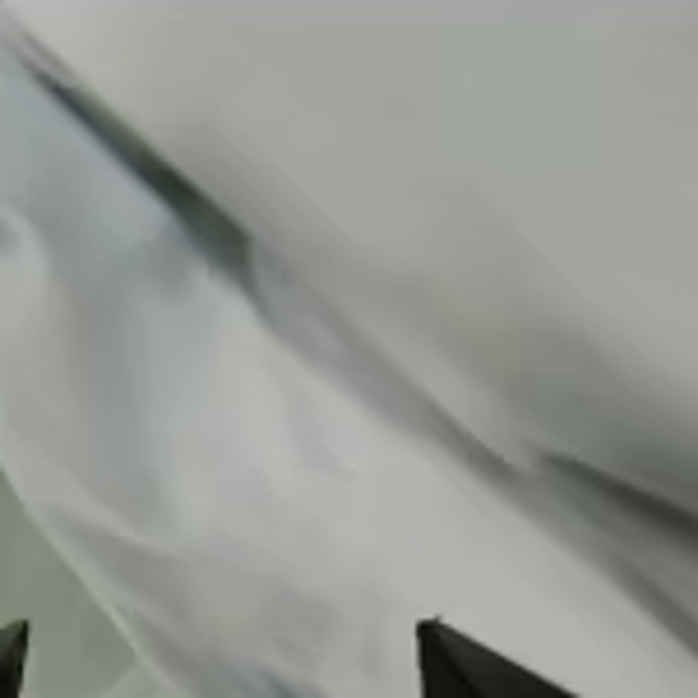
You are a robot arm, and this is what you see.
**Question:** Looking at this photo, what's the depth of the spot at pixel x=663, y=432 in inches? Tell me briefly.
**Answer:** Its depth is about 8in.

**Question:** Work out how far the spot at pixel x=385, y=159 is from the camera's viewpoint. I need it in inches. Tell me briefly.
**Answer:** It's about 8in away.

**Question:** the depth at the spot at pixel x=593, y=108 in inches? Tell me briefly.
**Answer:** It's about 7in away.

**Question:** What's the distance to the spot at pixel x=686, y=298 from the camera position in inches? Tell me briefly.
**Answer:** I'd say 8in.

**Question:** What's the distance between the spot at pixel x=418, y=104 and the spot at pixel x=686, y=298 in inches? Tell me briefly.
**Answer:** Roughly 2in.

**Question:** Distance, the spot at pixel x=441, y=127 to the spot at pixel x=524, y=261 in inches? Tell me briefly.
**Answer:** Approximately 1in.

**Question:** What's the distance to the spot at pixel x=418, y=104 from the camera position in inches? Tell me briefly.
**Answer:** About 8in from the camera.

